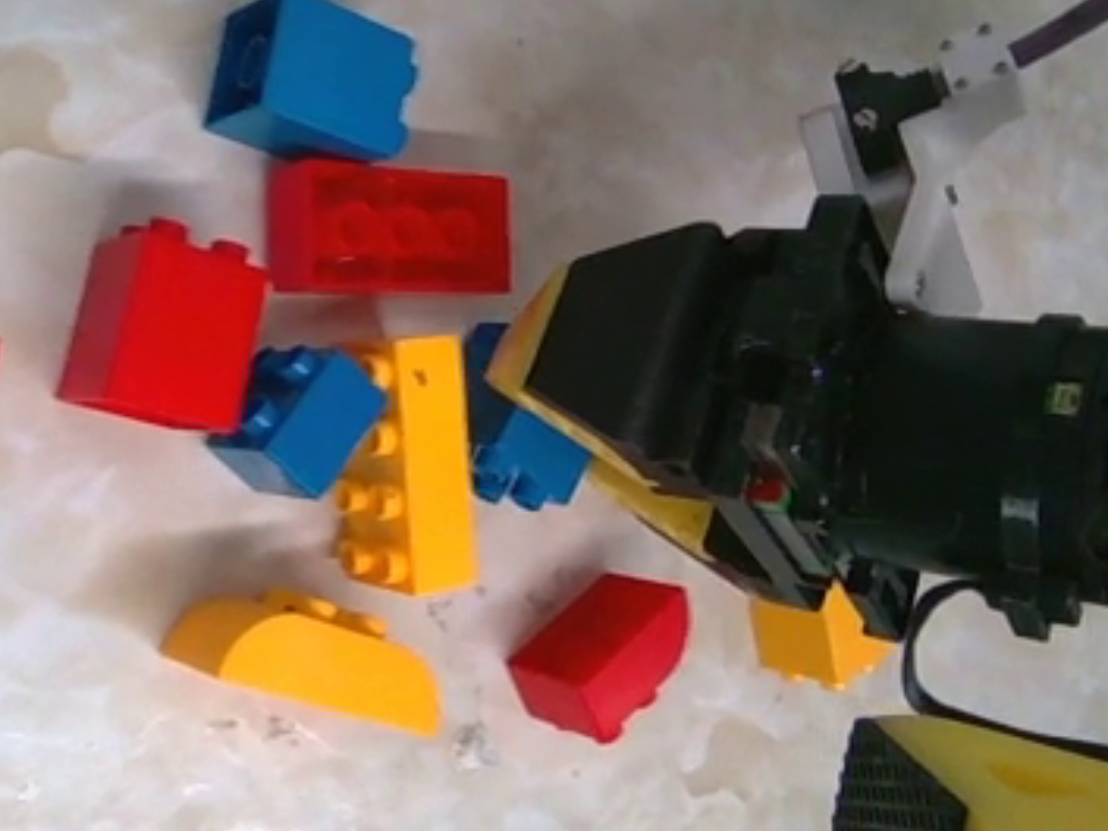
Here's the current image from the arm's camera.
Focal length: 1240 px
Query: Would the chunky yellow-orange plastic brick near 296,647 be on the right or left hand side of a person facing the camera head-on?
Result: right
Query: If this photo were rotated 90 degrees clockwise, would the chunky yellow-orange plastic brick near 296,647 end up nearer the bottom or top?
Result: top
